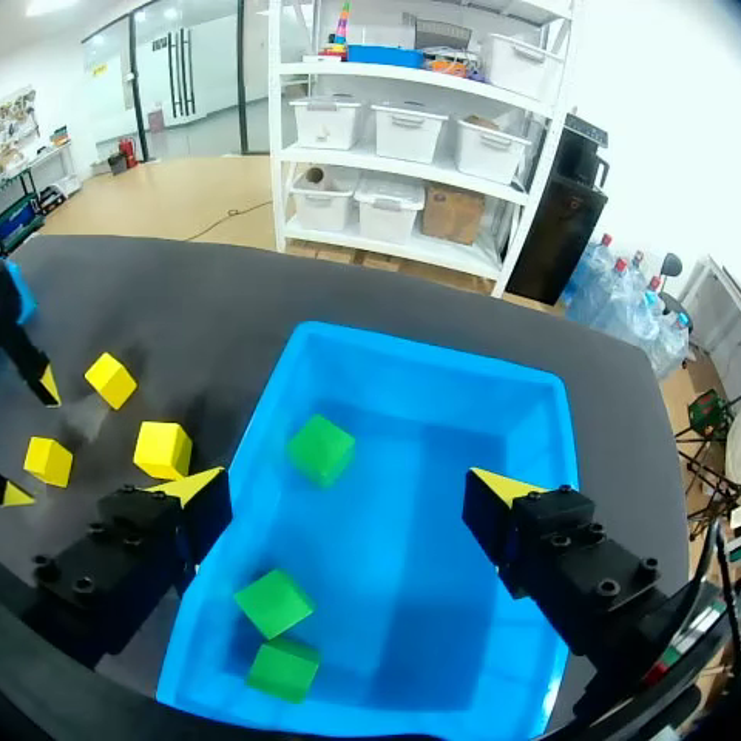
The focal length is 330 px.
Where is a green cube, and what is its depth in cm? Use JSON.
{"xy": [320, 451], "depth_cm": 18.1}
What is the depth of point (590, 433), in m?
0.235
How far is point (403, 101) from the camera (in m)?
1.221
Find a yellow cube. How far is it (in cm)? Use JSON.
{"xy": [110, 378], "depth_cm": 20.2}
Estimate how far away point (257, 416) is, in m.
0.151
